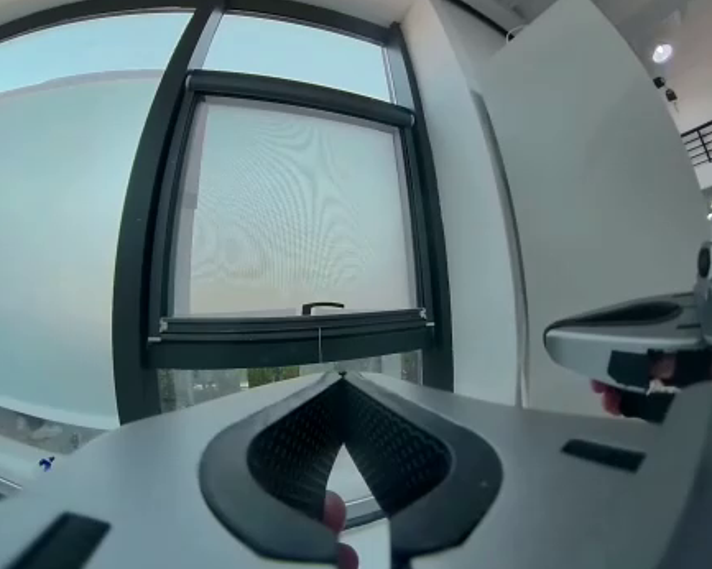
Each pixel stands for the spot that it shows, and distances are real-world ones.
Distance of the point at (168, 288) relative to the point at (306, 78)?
Approx. 37.4 inches.
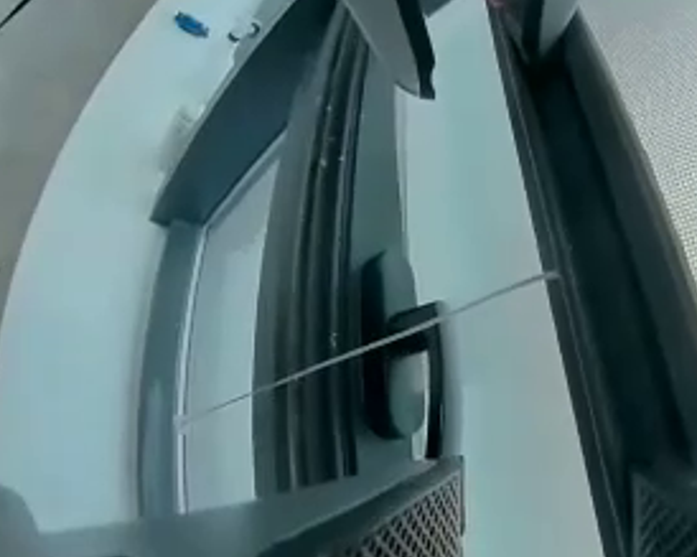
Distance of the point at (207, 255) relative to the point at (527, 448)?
Approx. 32.8 inches.
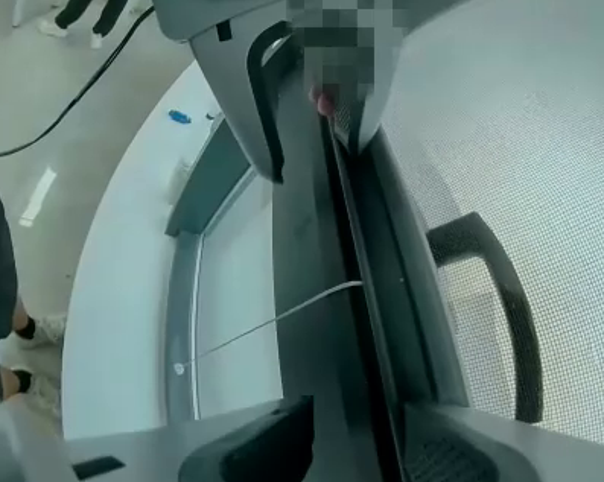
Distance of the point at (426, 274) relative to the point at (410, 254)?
Approx. 0.6 inches.
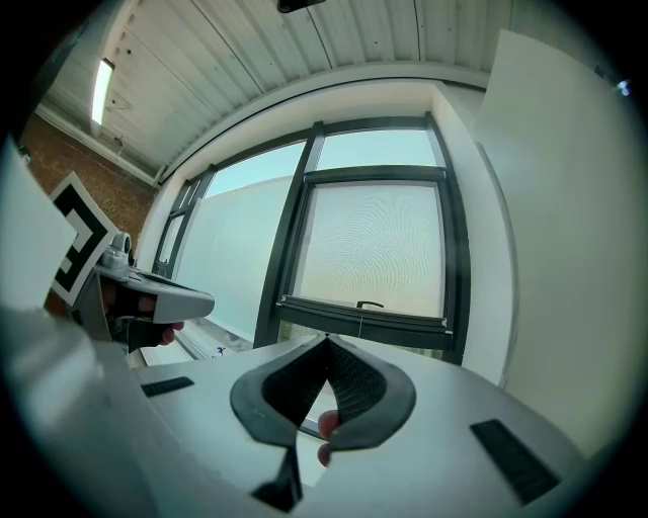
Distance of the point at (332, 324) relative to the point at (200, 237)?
Approx. 61.9 inches.
